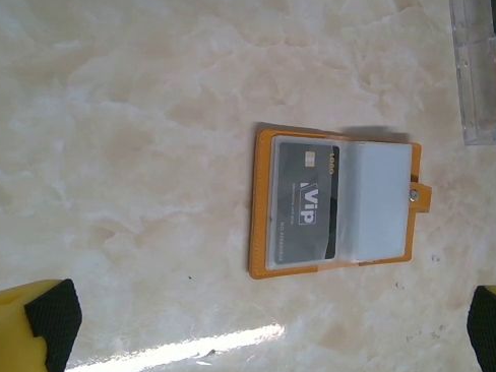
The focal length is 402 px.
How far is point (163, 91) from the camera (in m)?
0.247
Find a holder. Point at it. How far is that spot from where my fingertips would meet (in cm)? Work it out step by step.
Where the fingertips would meet: pixel (274, 302), depth ≈ 9.4 cm
Holder: pixel (260, 215), depth ≈ 27.6 cm
Ahead = object depth - fingertip depth = 27.6 - 9.4 = 18.2 cm
Right of the fingertips ≈ -0.8 cm
Down from the fingertips ≈ 0.6 cm
Straight-line distance = √(ahead² + right² + down²) = √(18.2² + (-0.8)² + 0.6²) = 18.2 cm
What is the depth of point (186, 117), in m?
0.255
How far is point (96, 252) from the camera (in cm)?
23.0
